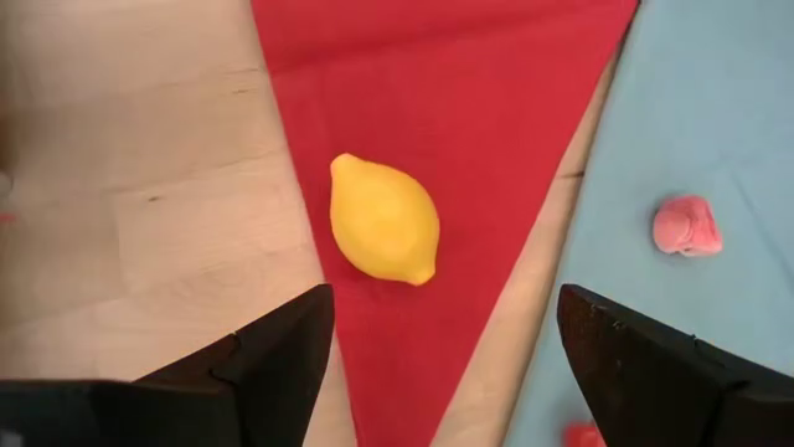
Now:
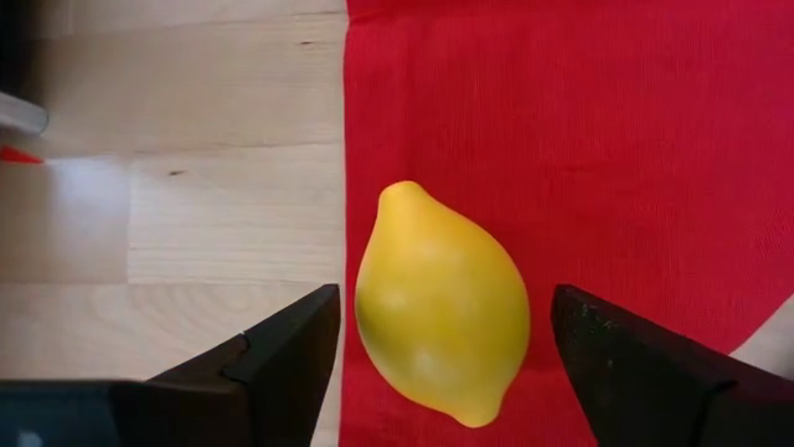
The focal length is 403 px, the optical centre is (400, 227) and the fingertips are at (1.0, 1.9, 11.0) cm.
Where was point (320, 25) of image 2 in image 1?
[248, 78]
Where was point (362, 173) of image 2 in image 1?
[304, 166]
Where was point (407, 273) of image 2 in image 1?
[361, 200]
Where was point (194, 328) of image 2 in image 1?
[199, 309]
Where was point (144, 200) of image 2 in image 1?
[129, 225]
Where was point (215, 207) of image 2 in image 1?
[195, 216]
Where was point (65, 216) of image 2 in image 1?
[51, 256]
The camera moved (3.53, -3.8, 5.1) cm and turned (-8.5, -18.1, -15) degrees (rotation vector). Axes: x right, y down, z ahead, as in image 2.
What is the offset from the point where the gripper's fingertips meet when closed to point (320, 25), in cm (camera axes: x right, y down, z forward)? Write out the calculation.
Match in image 1: (248, 78)
Lens distortion: small
With the camera's turn undone = (248, 78) rotated by (8.5, 18.1, 15) degrees = (426, -4)
Disparity in x = 426 − 320 = 106 px
Pixels from centre = 426 − 400 = 26 px
Depth = (focal length × move right − pixels from centre × move ahead) / disparity = (403 × 3.53 − 26 × 5.1) / 106 = (1422.59 − 132.6) / 106 = 1289.99 / 106 = 12.2 cm
Right of the camera = (x − centre x) × depth / focal length = (320 − 400) × 12.2 / 403 = -2.4 cm
Down from the camera = (y − centre y) × depth / focal length = (25 − 227) × 12.2 / 403 = -6.1 cm
Offset = (right, down, depth) − fingertips = (-2.4, -6.1, 12.2) − (1.0, 1.9, 11.0) = (-3.4, -8.0, 1.2) cm
Between the fingers? no
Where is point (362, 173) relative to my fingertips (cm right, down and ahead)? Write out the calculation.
Match in image 1: (304, 166)
Lens distortion: small
With the camera's turn undone = (304, 166) rotated by (8.5, 18.1, 15) degrees = (458, 98)
Disparity in x = 458 − 362 = 96 px
Pixels from centre = 458 − 400 = 58 px
Depth = (focal length × move right − pixels from centre × move ahead) / disparity = (403 × 3.53 − 58 × 5.1) / 96 = (1422.59 − 295.8) / 96 = 1126.79 / 96 = 11.7 cm
Right of the camera = (x − centre x) × depth / focal length = (362 − 400) × 11.7 / 403 = -1.1 cm
Down from the camera = (y − centre y) × depth / focal length = (173 − 227) × 11.7 / 403 = -1.6 cm
Offset = (right, down, depth) − fingertips = (-1.1, -1.6, 11.7) − (1.0, 1.9, 11.0) = (-2.1, -3.5, 0.7) cm
Between the fingers? no
